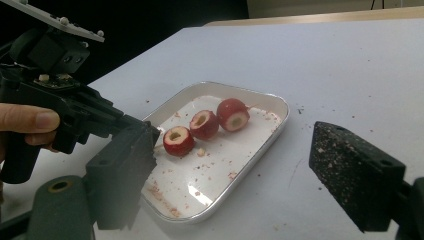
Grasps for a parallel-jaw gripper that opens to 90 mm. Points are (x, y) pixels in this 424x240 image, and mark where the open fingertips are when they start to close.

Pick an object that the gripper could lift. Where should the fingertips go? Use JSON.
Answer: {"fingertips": [[174, 124], [188, 171]]}

